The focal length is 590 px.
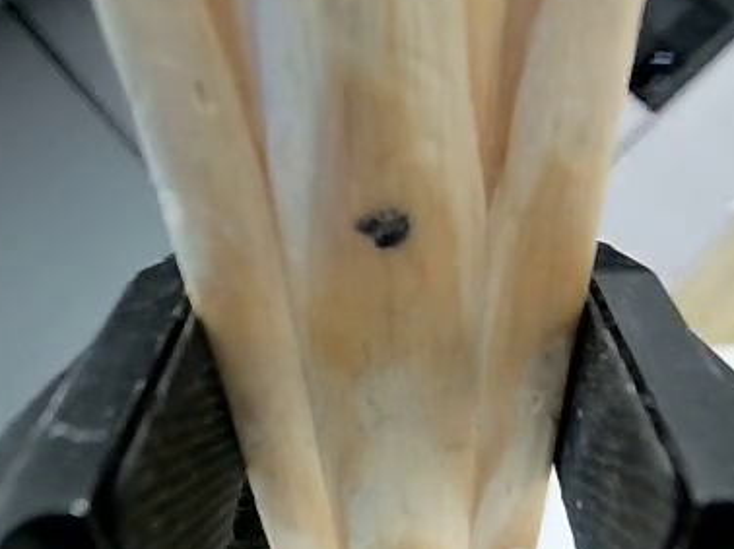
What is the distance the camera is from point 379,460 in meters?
0.078

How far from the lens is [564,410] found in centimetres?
7.9

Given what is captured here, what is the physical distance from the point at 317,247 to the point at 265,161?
0.010m

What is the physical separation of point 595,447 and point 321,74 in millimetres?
51

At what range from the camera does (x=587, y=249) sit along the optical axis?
65mm

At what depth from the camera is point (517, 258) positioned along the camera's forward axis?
0.063m

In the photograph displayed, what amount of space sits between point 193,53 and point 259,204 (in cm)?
1.6

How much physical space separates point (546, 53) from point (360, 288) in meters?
0.030

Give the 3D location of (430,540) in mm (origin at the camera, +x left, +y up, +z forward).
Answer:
(-9, -38, 89)

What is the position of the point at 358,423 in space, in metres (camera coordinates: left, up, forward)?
(0.001, -0.018, 0.074)

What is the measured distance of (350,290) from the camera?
6.2 centimetres

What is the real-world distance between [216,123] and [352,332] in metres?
0.026

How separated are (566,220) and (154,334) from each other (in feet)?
0.151

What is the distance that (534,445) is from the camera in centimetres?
8.1

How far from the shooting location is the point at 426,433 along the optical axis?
0.075 metres

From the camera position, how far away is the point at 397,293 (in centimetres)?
6.2

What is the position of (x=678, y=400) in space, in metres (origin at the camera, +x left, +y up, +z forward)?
(-0.030, -0.012, 0.057)

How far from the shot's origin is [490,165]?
5.8cm
